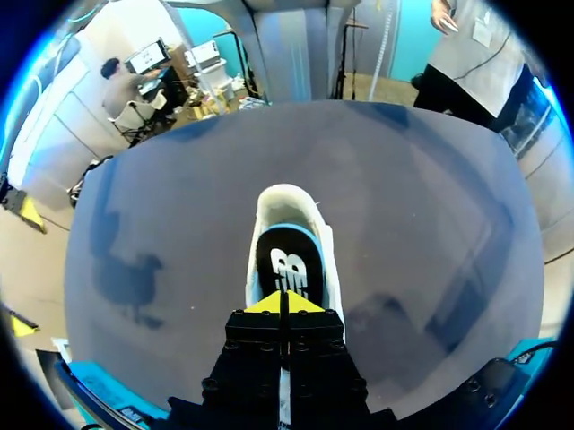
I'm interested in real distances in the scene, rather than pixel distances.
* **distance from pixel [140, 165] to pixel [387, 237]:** 55.3 cm
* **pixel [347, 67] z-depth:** 152.7 cm
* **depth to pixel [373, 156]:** 28.5 cm
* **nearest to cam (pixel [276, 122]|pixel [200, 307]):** Pixel [200, 307]
